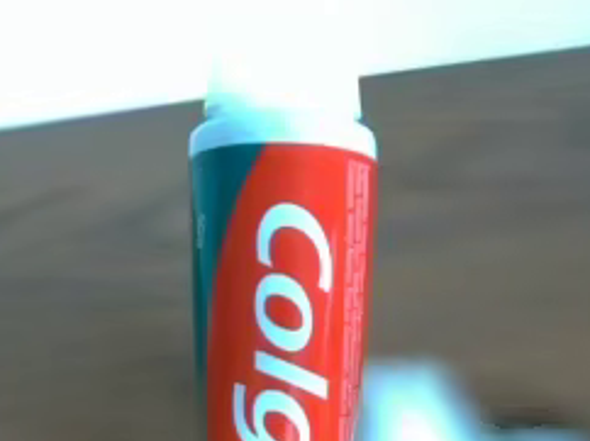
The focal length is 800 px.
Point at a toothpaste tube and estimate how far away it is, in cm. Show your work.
Position in the image: (281, 140)
Edges: (206, 404), (357, 404)
Apparent size = 357 - 206 = 151 px
Real size ~ 1.6 cm
Depth = focal length * real size / apparent size = 800 * 1.6 / 151 = 8.5 cm
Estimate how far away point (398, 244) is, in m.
0.49
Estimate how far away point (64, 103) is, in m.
0.51
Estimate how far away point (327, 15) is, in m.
0.52
